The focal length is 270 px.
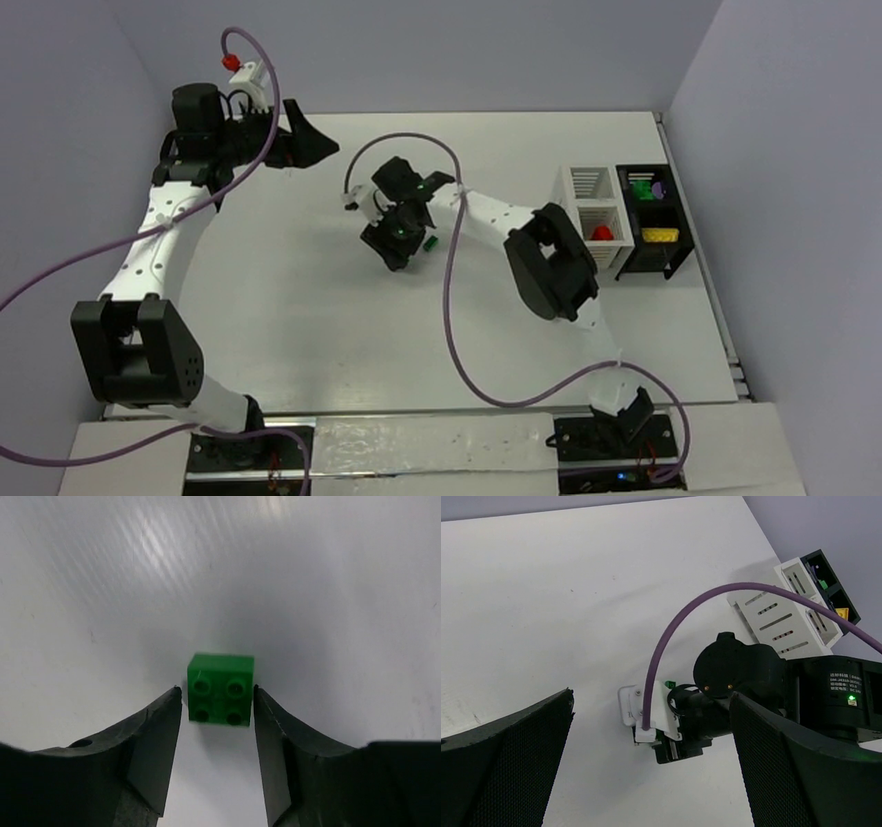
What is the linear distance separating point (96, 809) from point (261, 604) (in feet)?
0.335

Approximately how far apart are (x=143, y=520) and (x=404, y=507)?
0.358 feet

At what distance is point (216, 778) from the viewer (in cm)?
17.4

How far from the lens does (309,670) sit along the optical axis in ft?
0.454

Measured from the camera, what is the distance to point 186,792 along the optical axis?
182 mm

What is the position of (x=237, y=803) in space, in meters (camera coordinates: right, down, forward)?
(0.008, 0.096, 0.181)

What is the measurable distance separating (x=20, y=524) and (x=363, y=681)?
184 mm

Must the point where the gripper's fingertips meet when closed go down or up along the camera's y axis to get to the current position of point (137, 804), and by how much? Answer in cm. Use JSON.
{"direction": "down", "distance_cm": 2.5}

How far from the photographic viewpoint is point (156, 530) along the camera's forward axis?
121mm

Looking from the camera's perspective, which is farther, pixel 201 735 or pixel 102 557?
pixel 201 735

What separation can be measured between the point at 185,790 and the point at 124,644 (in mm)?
107

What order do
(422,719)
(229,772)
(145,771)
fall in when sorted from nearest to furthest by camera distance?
(145,771) → (422,719) → (229,772)

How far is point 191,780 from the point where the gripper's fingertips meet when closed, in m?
0.070

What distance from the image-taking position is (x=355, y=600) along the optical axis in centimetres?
12.3

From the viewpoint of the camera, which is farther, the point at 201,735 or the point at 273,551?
the point at 201,735

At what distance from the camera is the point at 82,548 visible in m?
0.128

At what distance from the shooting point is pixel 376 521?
0.110 metres

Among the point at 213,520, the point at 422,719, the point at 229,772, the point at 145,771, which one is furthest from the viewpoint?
the point at 229,772

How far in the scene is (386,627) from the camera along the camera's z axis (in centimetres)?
12.5

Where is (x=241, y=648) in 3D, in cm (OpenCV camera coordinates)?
(0.8, -0.6, 13.8)

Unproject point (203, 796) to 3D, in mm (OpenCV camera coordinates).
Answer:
(-15, 92, 182)

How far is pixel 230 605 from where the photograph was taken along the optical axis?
0.130m

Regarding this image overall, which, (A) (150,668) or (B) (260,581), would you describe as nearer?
(B) (260,581)

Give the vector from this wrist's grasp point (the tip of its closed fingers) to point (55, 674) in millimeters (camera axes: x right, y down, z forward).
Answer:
(-95, -10, 9)

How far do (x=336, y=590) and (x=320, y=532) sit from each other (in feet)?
0.085

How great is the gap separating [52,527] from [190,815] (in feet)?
0.635

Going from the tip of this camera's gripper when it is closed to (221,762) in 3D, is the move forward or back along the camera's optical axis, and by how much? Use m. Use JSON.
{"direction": "forward", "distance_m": 0.019}
